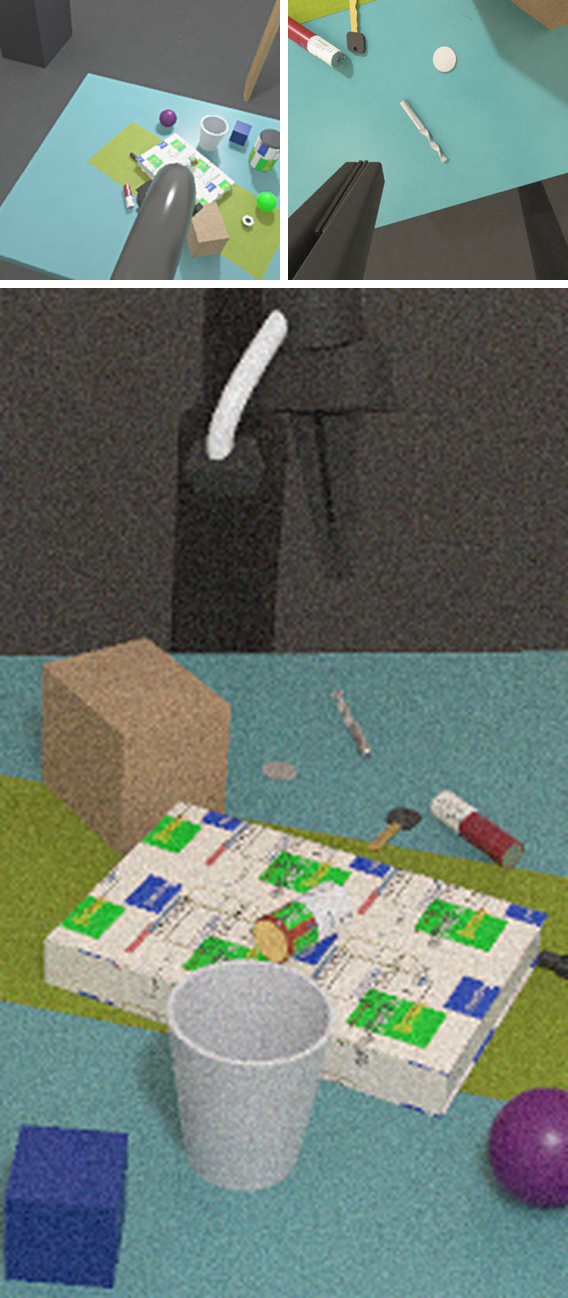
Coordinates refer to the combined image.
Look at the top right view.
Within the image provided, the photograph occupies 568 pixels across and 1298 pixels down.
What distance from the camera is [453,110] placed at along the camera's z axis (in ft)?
0.629

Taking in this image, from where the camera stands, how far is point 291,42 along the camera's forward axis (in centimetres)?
21.5

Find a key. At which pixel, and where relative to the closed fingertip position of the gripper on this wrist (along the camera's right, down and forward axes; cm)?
[355,35], offset (-3.8, -11.5, 9.2)

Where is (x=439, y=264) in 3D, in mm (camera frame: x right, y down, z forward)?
(94, 879, 1352)

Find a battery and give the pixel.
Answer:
[308, 40]

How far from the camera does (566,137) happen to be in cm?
17.0

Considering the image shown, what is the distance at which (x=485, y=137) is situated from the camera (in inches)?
7.60

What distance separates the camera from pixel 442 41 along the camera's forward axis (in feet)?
0.557

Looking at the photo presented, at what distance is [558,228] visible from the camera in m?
0.491

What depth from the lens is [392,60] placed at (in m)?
0.190

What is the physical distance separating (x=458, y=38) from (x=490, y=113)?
7.3 centimetres

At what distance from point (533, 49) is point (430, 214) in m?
1.166

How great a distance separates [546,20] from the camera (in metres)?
0.129

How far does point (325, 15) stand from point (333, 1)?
15mm

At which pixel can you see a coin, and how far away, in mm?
(444,59), 173 mm

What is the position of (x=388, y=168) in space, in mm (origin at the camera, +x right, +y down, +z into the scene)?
(-48, 37, 247)
